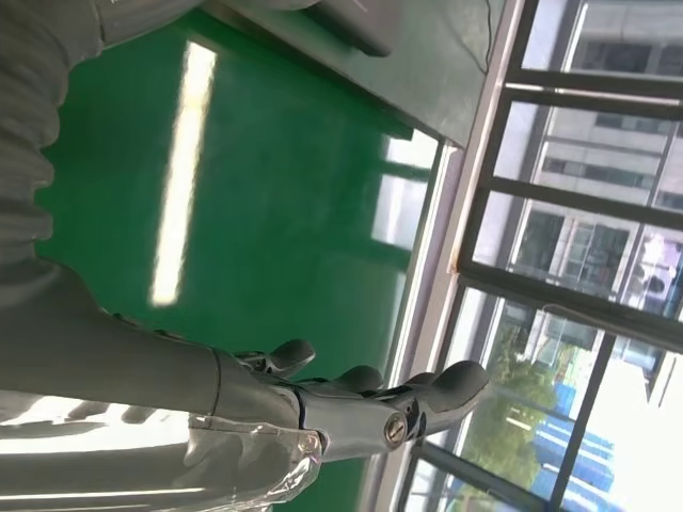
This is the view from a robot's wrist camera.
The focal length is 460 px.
The spot at (323,205) sits 1.7 ft from the camera.
The picture puts the spot at (355,304) at a depth of 2.1 ft.
Seen from the camera, the spot at (599,58) lies at a depth of 7.8 ft.
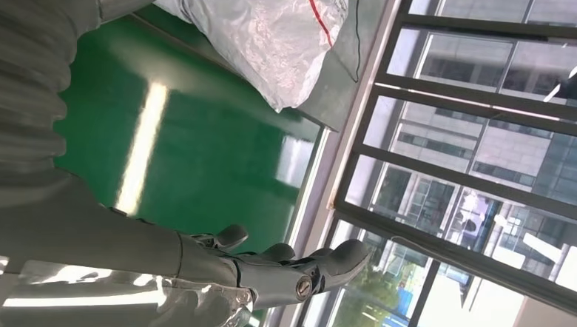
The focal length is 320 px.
The spot at (547,296) sits 6.5 ft from the camera.
The picture puts the spot at (105,197) at a depth of 1.1 ft.
Seen from the camera, the spot at (330,191) lies at a depth of 8.4 ft.
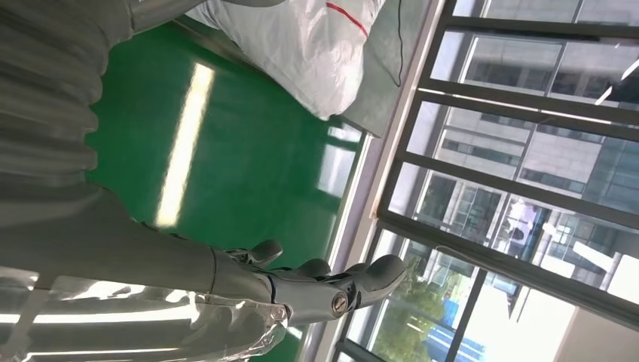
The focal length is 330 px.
The spot at (440,301) sits 7.9 ft from the camera.
The picture puts the spot at (496,62) at a depth of 8.1 ft.
Seen from the camera, the spot at (457,203) lies at a depth of 8.1 ft.
